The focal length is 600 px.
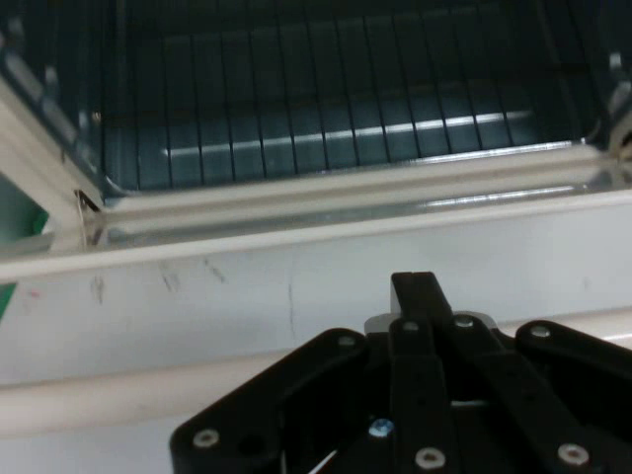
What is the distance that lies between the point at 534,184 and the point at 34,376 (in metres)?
0.42

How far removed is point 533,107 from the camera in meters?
0.50

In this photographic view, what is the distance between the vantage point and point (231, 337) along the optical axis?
472mm

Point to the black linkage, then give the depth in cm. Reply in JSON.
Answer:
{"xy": [425, 295], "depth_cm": 17.0}

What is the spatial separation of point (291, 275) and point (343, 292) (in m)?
0.04

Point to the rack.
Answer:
[326, 108]

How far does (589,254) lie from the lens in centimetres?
49.2

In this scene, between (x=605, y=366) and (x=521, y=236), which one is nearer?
(x=605, y=366)

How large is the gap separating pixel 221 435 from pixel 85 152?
1.184ft

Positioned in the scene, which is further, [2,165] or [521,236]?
[521,236]

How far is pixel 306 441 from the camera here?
0.13 meters

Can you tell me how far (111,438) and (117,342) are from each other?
0.07 metres

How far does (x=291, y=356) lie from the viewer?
0.14 meters

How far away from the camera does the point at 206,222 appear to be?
47.3cm

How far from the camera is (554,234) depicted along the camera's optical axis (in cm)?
50.0

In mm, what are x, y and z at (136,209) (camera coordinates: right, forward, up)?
(-139, 462, 20)

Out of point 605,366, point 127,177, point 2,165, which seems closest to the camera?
point 605,366

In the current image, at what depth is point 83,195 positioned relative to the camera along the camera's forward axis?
42.8 cm

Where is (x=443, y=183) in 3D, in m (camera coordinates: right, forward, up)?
(0.101, 0.476, 0.042)
